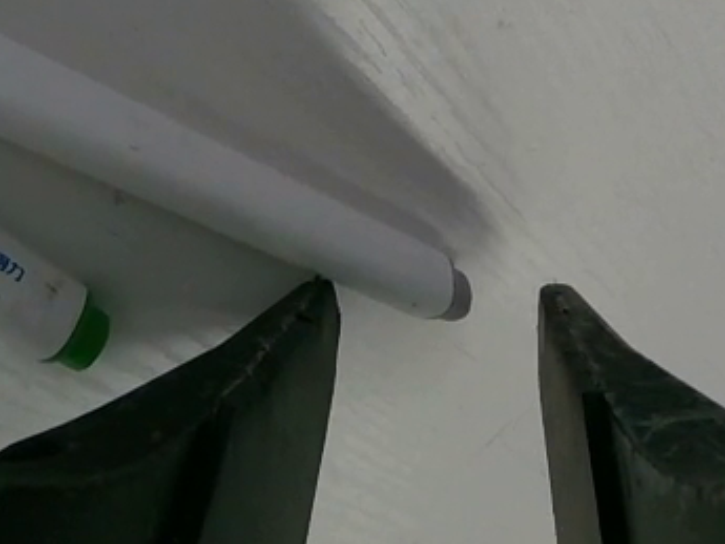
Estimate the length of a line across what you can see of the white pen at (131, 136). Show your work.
Physical size ≈ 1.3 cm
Edges: (108, 184), (146, 107)
Size in pixels = √((146 - 108)² + (184 - 107)²) = 86 px
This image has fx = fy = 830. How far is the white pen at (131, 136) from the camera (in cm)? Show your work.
Distance = focal length · physical size / size in pixels = 830 · 1.3 / 86 = 12.5 cm
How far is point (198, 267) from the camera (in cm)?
13.7
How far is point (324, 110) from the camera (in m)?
0.14
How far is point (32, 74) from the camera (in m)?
0.11
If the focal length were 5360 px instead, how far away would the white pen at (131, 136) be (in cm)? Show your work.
Distance = focal length · physical size / size in pixels = 5360 · 1.3 / 86 = 81.0 cm
